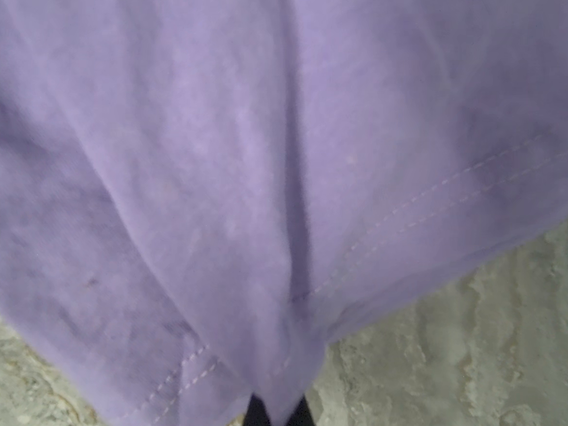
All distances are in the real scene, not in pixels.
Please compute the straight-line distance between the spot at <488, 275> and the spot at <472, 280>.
0.006 m
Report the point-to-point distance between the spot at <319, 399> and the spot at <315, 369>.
0.022 m
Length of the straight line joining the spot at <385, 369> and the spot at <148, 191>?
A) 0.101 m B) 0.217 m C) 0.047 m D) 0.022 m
A
